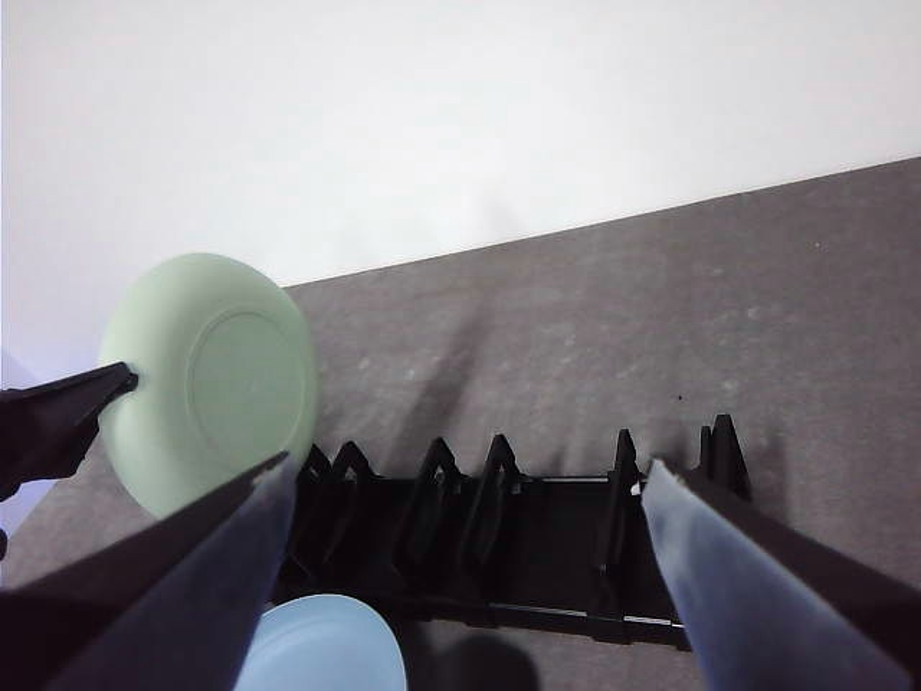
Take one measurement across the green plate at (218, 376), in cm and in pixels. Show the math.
Physical span ≈ 15.1 cm
Edges: (105, 410), (310, 337)
Span in pixels = √((310 − 105)² + (410 − 337)²) = 218 px
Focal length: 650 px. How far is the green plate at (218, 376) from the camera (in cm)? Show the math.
Depth = focal length × physical span ÷ span in pixels = 650 × 15.1 ÷ 218 = 45.0 cm
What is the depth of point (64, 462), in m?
0.372
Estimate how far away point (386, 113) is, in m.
0.766
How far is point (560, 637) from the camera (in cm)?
43.1
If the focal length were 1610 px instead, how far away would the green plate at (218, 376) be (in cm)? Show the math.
Depth = focal length × physical span ÷ span in pixels = 1610 × 15.1 ÷ 218 = 111.5 cm
